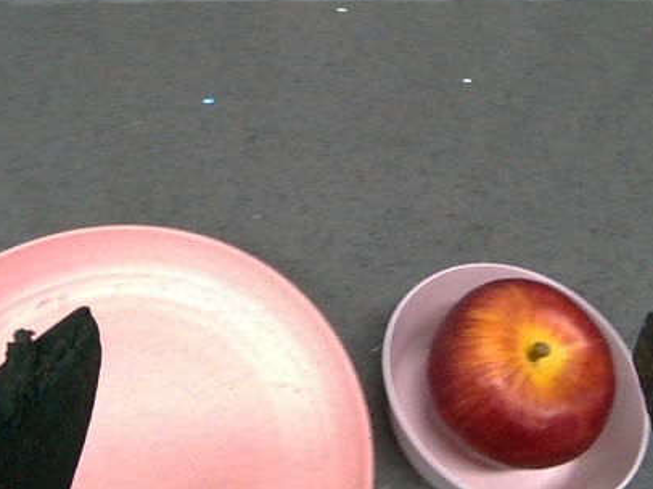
**Question:** Hey, how would you shift the bowl located at x=573, y=488 so it ends up where the plate located at x=224, y=476 is? Use the camera's left/right, up/down and forward/back. [mm] No need to be exact.
**Answer:** 154 mm to the left / 5 mm up / 1 mm forward.

**Question:** To get to the plate located at x=224, y=476 in this view, which way must the apple slide, left or right?
**Answer:** Left.

**Question:** Would the gripper's fingertips stop short of the apple on a forward move of 77 mm?
**Answer:** Yep.

